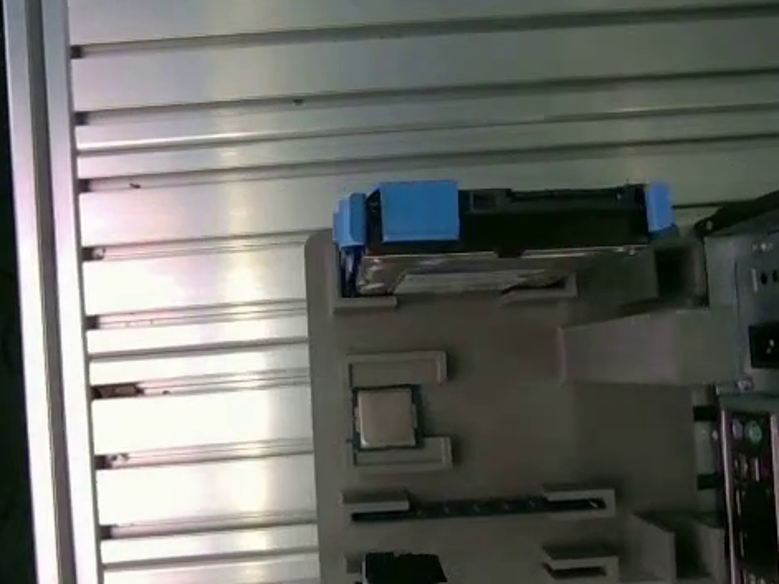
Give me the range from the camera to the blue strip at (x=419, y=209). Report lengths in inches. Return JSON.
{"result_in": 8.7}
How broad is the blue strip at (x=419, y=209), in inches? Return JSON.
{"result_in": 1.0}
